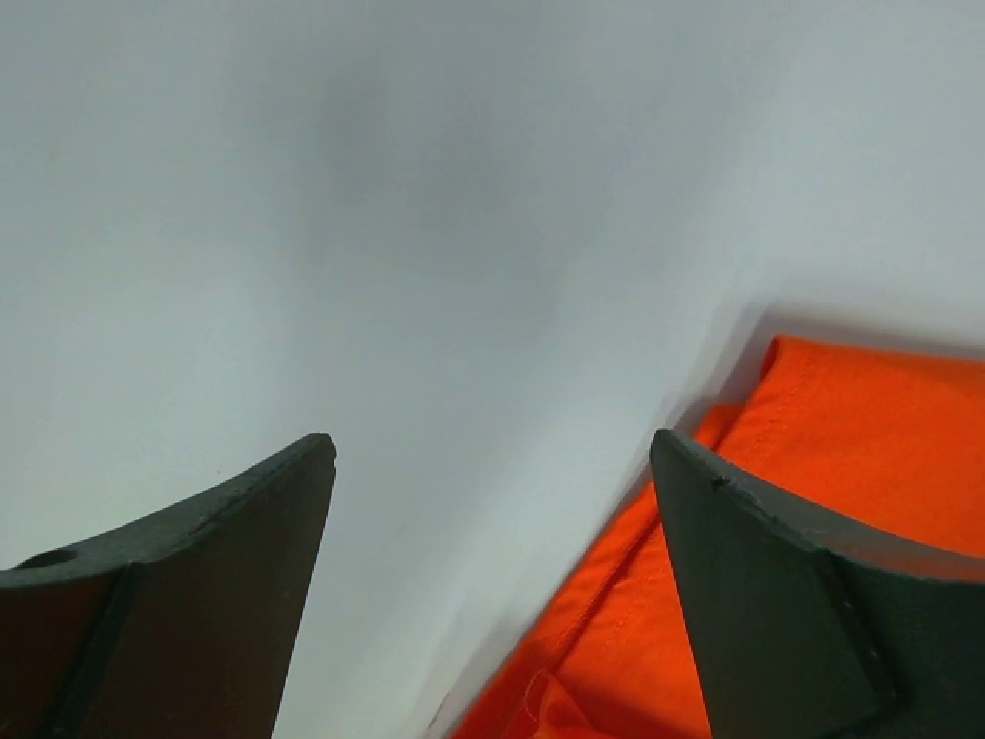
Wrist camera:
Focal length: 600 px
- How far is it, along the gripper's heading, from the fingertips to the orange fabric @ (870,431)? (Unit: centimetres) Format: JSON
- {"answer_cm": 3.8}
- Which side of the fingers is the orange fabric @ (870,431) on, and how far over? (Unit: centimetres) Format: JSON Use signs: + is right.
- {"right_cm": 13.5}
